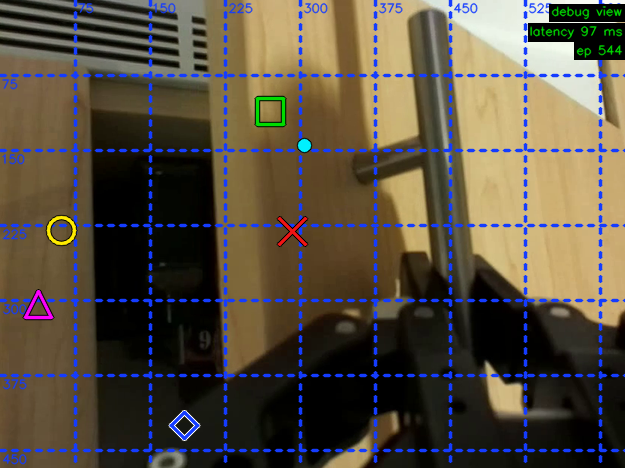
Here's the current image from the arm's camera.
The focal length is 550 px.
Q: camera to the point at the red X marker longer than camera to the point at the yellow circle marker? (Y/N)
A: N
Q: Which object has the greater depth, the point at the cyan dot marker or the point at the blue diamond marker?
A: point at the cyan dot marker
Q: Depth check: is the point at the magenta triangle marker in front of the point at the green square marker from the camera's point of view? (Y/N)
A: N
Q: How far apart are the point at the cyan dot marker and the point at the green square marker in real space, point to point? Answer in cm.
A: 1.5
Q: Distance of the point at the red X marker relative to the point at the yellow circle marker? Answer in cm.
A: 12.9
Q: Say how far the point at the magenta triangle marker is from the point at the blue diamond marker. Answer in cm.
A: 17.4
